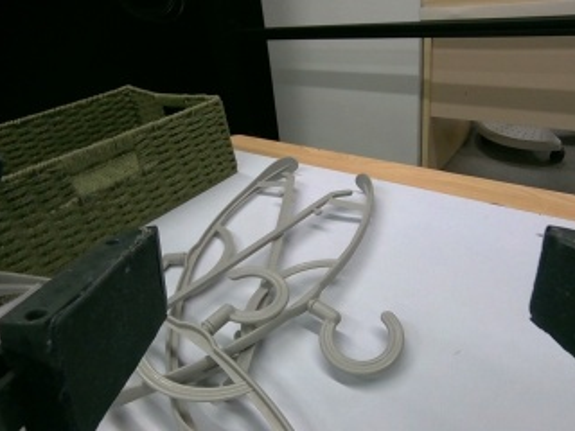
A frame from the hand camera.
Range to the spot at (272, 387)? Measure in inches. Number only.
11.3
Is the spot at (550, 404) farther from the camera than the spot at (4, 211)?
no
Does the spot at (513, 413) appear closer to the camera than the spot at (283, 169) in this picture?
yes
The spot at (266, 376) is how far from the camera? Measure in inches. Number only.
11.7
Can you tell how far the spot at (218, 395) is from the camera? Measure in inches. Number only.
10.8
